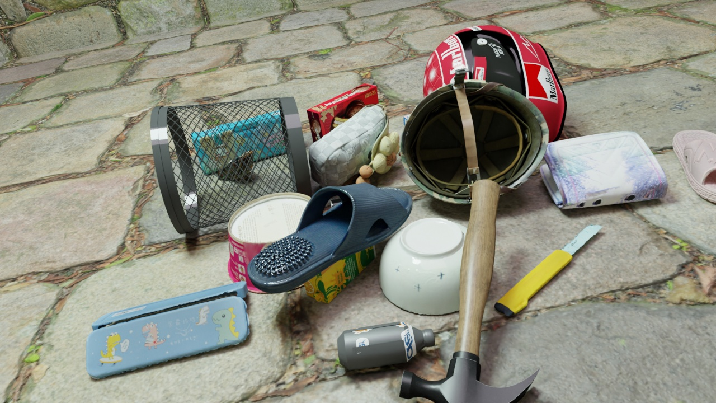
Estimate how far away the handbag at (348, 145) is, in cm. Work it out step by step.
Edges: (311, 175), (388, 121)
Real size ≈ 17.3 cm
Size in pixels = sqrt((388 - 311)^2 + (175 - 121)^2) = 94 px
Focal length ≈ 510 px
Depth = focal length * real size / size in pixels = 510 * 17.3 / 94 = 93.9 cm
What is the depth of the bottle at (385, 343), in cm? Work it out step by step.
Edges: (337, 352), (434, 336)
Real size ≈ 11.3 cm
Size in pixels = sqrt((434 - 337)^2 + (352 - 336)^2) = 98 px
Depth = focal length * real size / size in pixels = 510 * 11.3 / 98 = 58.8 cm
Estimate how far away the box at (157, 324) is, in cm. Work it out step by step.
Edges: (86, 351), (246, 309)
Real size ≈ 21.9 cm
Size in pixels = sqrt((246 - 86)^2 + (351 - 309)^2) = 165 px
Depth = focal length * real size / size in pixels = 510 * 21.9 / 165 = 67.7 cm
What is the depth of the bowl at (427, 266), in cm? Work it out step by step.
Edges: (428, 217), (428, 315)
Real size ≈ 13.2 cm
Size in pixels = 315 - 217 = 98 px
Depth = focal length * real size / size in pixels = 510 * 13.2 / 98 = 68.7 cm
